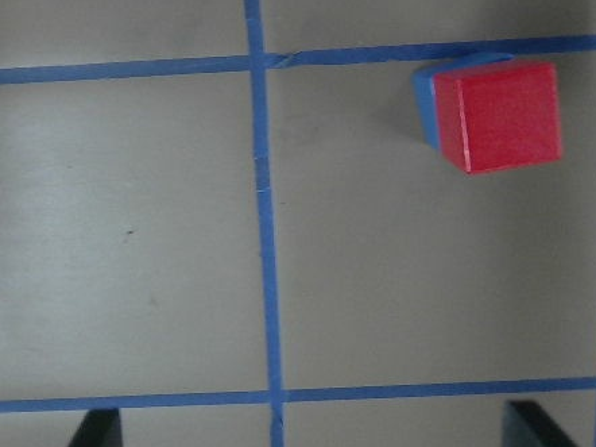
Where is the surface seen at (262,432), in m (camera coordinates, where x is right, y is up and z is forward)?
(-0.027, -0.155, 0.473)

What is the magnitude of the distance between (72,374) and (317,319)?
18.3cm

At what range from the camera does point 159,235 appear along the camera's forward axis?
0.43 m

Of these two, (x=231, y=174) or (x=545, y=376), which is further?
(x=545, y=376)

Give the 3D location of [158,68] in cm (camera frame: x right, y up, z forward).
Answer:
(-8.9, 9.9, 39.4)

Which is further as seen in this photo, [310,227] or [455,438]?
[455,438]

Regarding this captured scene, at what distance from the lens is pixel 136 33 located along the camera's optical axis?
387 mm

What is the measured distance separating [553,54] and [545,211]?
10.3cm

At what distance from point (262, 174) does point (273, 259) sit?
0.06 metres

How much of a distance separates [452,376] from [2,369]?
327mm

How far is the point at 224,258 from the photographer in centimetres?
43.3

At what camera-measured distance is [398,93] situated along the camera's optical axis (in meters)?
0.41

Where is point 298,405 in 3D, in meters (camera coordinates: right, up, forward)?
(0.000, -0.133, 0.468)

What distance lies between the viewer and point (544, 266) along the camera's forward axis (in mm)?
443

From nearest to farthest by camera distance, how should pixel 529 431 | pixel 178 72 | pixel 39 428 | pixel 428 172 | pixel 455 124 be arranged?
pixel 529 431, pixel 455 124, pixel 178 72, pixel 428 172, pixel 39 428

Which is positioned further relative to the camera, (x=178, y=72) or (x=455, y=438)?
(x=455, y=438)

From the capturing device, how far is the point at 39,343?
0.45m

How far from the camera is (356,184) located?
0.42 metres

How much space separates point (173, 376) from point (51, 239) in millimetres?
131

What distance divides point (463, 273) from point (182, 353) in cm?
20.5

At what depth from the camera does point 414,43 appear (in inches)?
15.60

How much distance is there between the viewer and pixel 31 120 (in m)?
0.40

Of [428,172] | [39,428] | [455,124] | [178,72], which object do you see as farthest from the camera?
[39,428]
